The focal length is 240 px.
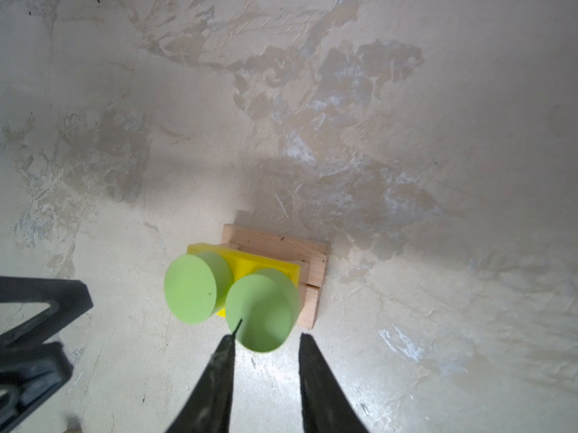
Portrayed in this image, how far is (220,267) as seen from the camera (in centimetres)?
11.2

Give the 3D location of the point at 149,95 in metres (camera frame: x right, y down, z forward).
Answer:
(-0.129, -0.104, 0.212)

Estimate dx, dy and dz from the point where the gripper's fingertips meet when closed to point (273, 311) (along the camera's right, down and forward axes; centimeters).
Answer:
(0.3, -1.4, 0.3)

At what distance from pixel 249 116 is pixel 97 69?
0.19 meters

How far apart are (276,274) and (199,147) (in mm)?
137

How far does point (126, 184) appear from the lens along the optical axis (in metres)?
0.22

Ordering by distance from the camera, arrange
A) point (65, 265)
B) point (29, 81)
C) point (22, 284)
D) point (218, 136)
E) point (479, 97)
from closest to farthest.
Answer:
1. point (22, 284)
2. point (479, 97)
3. point (218, 136)
4. point (65, 265)
5. point (29, 81)

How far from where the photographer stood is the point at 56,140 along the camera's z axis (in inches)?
9.82

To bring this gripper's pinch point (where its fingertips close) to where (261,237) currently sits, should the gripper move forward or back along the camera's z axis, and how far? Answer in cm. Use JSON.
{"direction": "forward", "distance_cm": 7.0}

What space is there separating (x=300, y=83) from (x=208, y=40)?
0.300ft

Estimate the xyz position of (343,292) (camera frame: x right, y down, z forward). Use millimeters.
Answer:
(35, 46, 165)

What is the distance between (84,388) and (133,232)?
0.16m

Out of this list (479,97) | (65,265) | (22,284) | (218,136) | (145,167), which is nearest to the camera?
(22,284)

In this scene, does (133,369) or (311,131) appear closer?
(311,131)

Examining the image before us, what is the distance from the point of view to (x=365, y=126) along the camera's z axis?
16.2 cm

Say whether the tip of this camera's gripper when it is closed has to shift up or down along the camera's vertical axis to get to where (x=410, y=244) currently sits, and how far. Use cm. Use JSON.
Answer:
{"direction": "up", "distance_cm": 3.4}

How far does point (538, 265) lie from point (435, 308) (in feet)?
0.17

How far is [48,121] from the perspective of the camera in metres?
0.25

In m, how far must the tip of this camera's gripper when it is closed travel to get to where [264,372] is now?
0.10

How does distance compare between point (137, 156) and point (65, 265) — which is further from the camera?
point (65, 265)

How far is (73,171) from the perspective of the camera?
0.24 meters

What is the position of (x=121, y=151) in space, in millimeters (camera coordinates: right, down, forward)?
(-162, -59, 221)

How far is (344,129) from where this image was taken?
165 millimetres

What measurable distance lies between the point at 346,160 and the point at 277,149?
4.9 cm

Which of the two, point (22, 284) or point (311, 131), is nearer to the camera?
point (22, 284)

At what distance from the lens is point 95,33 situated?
234 millimetres

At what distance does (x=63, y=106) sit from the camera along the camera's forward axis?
0.25 metres
